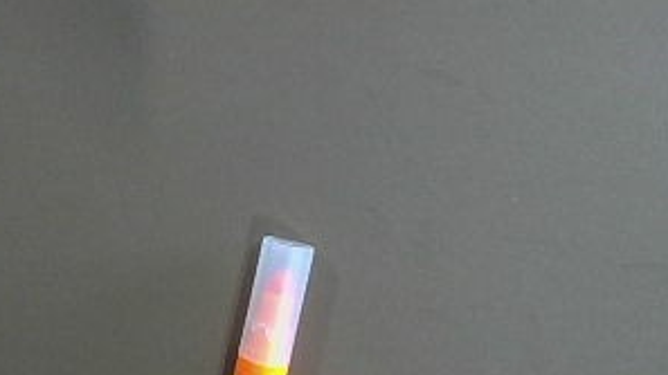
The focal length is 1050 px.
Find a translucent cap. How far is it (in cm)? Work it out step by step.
Location: (284, 261)
Edge pixels: (262, 362), (289, 241)
Apparent size = sqrt((289 - 262)^2 + (362 - 241)^2) = 124 px
Actual size: about 3.6 cm
Depth = focal length * actual size / apparent size = 1050 * 3.6 / 124 = 30.5 cm
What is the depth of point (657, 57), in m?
0.320
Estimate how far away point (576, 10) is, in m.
0.318
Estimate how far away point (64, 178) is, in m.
0.310
